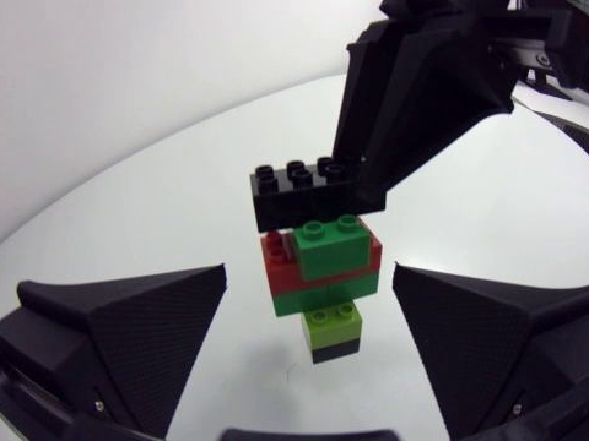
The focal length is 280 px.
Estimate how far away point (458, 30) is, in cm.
7.2
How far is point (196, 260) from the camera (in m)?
0.320
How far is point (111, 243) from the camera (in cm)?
34.2
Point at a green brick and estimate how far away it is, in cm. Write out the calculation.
Location: (333, 243)
Endpoints: (295, 253), (370, 238)
Span in pixels = √((370 − 295)² + (253 − 238)²) = 76 px
Physical span ≈ 3.3 cm
Distance from the camera = focal length × physical span / span in pixels = 280 × 3.3 / 76 = 12.2 cm
